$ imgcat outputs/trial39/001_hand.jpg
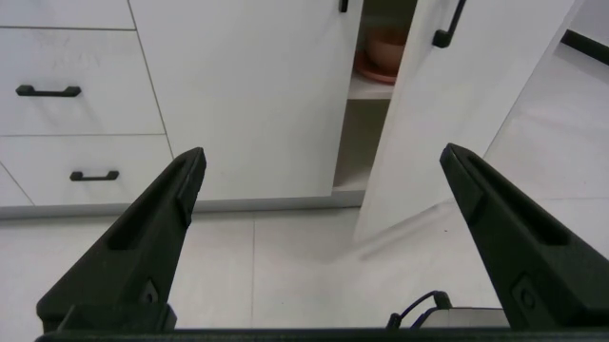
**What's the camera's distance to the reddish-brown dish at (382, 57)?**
Depth: 624 mm.

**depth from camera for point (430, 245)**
About 862 mm from the camera.

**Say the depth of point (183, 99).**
It's 619 mm away.

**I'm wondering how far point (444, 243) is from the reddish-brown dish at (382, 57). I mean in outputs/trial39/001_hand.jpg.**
Around 547 mm.

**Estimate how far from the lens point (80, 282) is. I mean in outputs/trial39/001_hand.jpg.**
69 mm from the camera.

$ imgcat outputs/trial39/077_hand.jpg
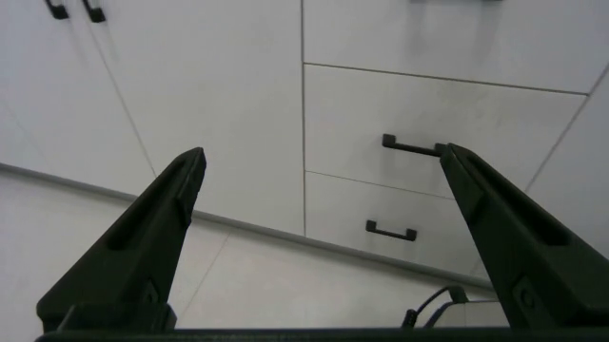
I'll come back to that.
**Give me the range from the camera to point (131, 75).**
About 571 mm from the camera.

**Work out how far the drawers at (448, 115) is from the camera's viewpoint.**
I'd estimate 458 mm.

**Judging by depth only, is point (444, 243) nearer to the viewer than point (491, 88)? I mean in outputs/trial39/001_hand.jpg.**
No

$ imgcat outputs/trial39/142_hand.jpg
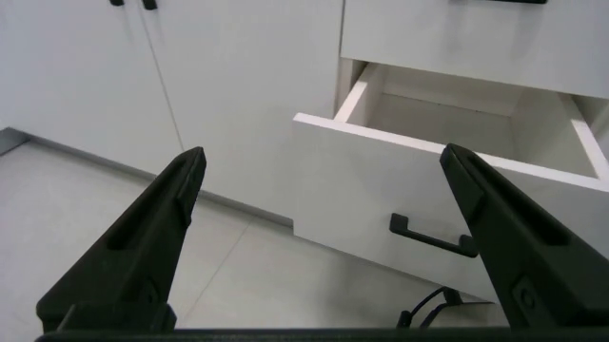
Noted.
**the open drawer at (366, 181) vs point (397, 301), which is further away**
Point (397, 301) is further.

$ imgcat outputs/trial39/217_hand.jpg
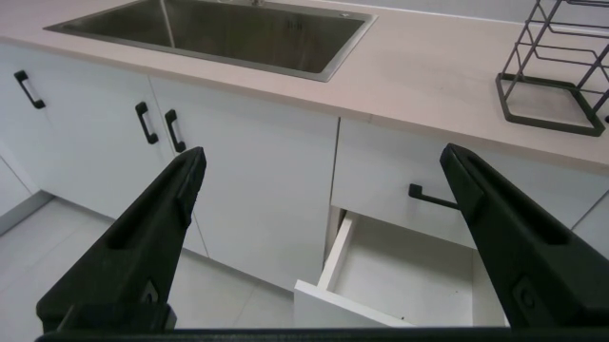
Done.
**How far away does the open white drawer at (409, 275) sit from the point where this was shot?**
The depth is 707 mm.

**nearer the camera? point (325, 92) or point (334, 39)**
Point (325, 92) is in front.

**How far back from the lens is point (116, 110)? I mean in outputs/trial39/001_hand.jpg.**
627 mm.

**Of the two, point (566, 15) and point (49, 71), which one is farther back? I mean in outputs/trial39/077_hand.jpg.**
Point (49, 71) sits farther back.

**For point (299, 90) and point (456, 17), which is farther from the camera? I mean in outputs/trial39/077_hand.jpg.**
Point (299, 90) is more distant.

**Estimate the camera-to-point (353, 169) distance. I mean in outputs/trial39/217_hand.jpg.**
553 mm or so.

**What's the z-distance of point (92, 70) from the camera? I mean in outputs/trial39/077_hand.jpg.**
The depth is 587 mm.

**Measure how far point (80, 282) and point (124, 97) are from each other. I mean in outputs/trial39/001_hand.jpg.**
That's roughly 642 mm.

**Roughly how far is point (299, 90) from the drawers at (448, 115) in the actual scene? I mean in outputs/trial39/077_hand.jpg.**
My estimate is 227 mm.

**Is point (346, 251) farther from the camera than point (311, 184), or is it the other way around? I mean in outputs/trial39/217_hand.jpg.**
point (346, 251)

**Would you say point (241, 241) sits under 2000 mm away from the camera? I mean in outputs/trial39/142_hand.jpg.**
Yes

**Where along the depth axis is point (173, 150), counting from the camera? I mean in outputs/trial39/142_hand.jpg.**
The depth is 769 mm.

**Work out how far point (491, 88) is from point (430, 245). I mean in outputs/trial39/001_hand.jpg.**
Roughly 435 mm in a straight line.

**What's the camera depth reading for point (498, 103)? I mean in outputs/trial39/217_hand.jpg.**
492 mm.

